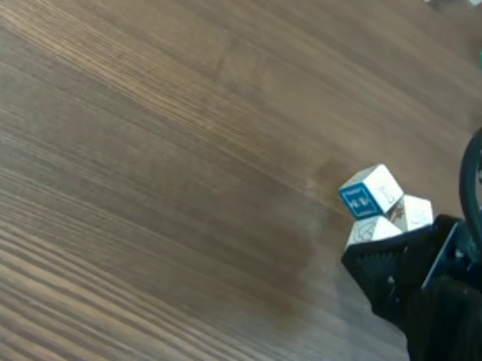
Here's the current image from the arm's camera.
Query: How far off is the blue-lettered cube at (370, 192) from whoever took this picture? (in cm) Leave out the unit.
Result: 40.4
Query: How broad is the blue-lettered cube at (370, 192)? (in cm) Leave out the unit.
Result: 4.0
